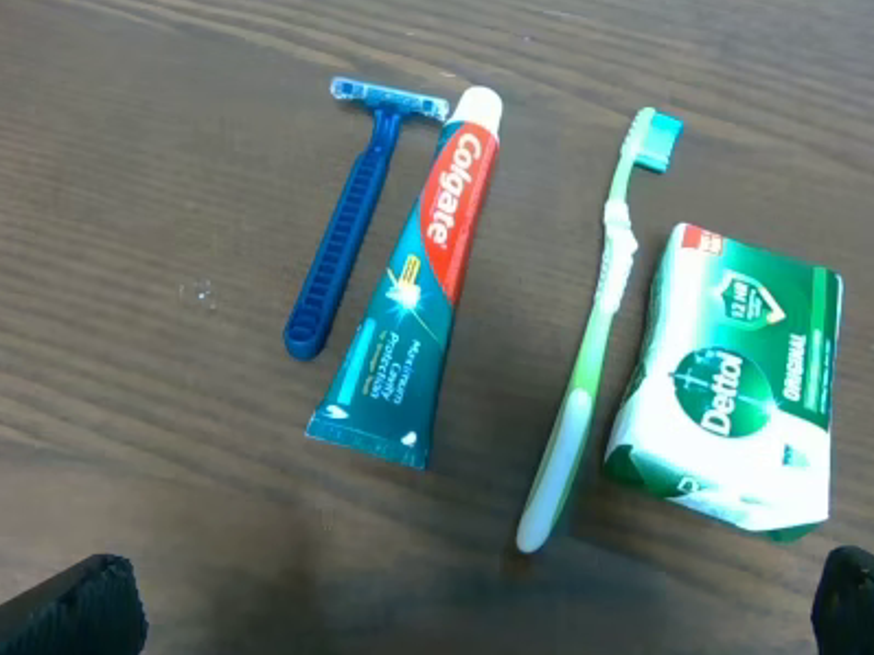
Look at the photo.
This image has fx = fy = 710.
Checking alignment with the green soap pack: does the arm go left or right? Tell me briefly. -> For the green soap pack, it's right.
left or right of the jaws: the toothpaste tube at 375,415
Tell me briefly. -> The answer is left.
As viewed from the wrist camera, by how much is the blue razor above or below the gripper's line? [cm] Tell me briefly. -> Moving 3.3 cm up aligns it.
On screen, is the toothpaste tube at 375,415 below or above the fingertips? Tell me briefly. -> The toothpaste tube at 375,415 appears above the fingertips in the photo.
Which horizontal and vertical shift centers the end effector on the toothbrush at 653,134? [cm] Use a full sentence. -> Move the gripper 7.5 cm to the right and 2.1 cm up.
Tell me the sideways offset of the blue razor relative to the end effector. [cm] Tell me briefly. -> 2.5 cm to the left, roughly.
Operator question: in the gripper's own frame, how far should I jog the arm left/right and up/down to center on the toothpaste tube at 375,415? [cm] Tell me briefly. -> It's 2.4 cm to the left and 3.7 cm down.
